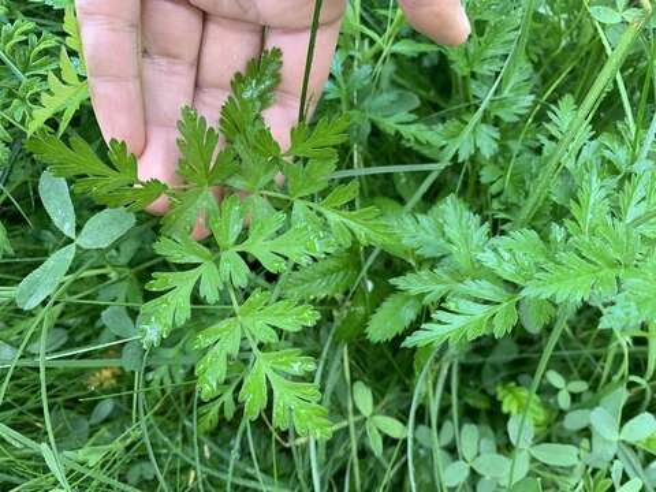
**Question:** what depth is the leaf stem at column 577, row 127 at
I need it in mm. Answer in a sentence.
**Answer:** The leaf stem at column 577, row 127 sits 387 mm from the camera.

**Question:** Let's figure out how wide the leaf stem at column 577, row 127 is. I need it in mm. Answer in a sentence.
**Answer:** The true width of the leaf stem at column 577, row 127 is 4 mm.

